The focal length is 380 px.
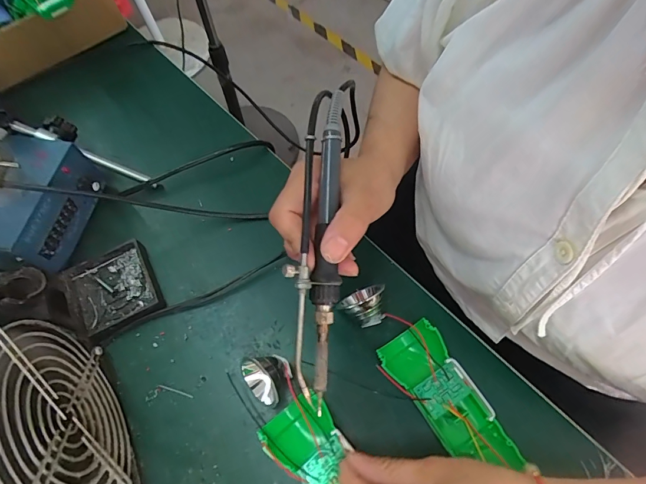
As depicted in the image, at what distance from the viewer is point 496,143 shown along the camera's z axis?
23.8 centimetres

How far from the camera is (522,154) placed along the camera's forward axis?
0.725ft

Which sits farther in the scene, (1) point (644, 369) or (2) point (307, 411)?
(2) point (307, 411)

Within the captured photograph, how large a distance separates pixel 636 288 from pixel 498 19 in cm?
16.0

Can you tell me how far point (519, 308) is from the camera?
0.841 ft

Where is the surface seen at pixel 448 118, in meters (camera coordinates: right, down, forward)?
(0.087, -0.086, 0.266)

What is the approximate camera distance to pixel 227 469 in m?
0.291

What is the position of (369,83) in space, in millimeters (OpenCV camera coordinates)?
(149, -506, 1225)

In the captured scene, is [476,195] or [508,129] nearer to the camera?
[508,129]

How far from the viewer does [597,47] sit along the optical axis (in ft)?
0.597

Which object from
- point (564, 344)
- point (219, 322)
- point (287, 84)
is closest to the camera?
point (564, 344)

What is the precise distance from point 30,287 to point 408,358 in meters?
0.296

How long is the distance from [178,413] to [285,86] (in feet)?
3.735

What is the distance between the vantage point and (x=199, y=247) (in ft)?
1.204

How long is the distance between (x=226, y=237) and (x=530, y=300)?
26.4 cm

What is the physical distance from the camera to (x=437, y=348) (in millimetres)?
304

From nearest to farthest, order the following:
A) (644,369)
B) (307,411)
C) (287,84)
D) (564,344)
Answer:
(644,369), (564,344), (307,411), (287,84)

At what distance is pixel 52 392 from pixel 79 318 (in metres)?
0.100

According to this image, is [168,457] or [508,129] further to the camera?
[168,457]

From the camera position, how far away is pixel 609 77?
0.591ft

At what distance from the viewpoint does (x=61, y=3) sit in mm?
334

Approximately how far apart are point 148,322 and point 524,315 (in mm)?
298

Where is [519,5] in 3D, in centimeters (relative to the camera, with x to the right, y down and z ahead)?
(10.2, -12.3, 20.0)
